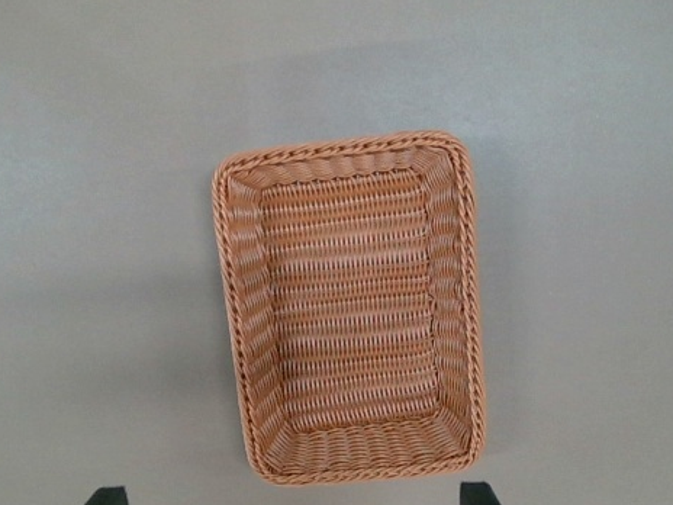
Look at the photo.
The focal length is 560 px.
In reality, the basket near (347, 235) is 24 cm wide.
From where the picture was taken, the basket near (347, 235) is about 59 cm away.
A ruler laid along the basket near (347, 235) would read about 34 cm.
